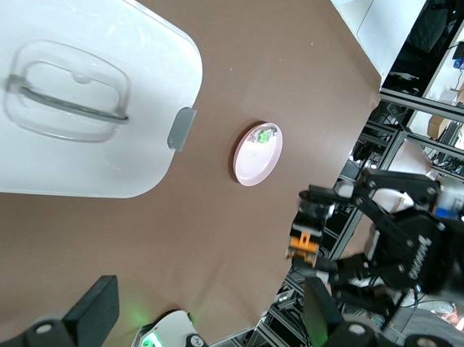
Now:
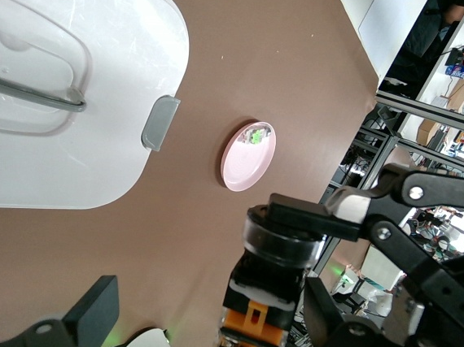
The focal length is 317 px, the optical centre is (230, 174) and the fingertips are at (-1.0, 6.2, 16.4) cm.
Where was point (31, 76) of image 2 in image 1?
[91, 100]
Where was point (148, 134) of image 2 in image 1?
[172, 138]
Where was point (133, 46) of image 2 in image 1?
[160, 73]
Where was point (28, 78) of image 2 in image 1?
[90, 102]
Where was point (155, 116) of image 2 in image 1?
[178, 124]
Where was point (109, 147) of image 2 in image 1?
[143, 149]
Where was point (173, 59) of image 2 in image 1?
[190, 79]
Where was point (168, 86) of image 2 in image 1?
[187, 100]
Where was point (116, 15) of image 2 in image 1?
[148, 52]
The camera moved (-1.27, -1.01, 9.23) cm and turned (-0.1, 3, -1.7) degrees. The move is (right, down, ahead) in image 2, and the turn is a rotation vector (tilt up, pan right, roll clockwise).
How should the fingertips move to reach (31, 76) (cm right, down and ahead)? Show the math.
Same point in image 1: (91, 100)
Lens distortion: small
Corrected for the turn = (91, 100) rotated by (0.1, -3, 1.7) degrees = (73, 93)
Parallax in x = 73 - 31 = 42 px
Pixels from centre = 73 - 230 = -157 px
Depth = (focal length × move right - pixels from centre × move ahead) / parallax = (317 × (-1.27) - (-157) × 9.23) / 42 = (-402.59 - (-1449.11)) / 42 = 1046.52 / 42 = 24.9 cm
Right of the camera ≈ -15.8 cm
Down from the camera ≈ -7.9 cm
From the fingertips = (right, down, depth) - fingertips = (-15.8, -7.9, 24.9) - (-1.0, 6.2, 16.4) = (-14.8, -14.1, 8.5) cm
Would closing now pinch that exact spot? no
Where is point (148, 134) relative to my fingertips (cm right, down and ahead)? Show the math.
Same point in image 1: (172, 138)
Lens distortion: small
Corrected for the turn = (172, 138) rotated by (0.1, -3, 1.7) degrees = (156, 135)
Parallax in x = 156 - 148 = 8 px, too small to triangulate
Depth by eye ≈ 34.6 cm
Right of the camera = (x - centre x) × depth / focal length = (148 - 230) × 34.6 / 317 = -9.0 cm
Down from the camera = (y - centre y) × depth / focal length = (134 - 174) × 34.6 / 317 = -4.4 cm
From the fingertips = (right, down, depth) - fingertips = (-9.0, -4.4, 34.6) - (-1.0, 6.2, 16.4) = (-8.0, -10.6, 18.2) cm
Would closing now pinch that exact spot? no
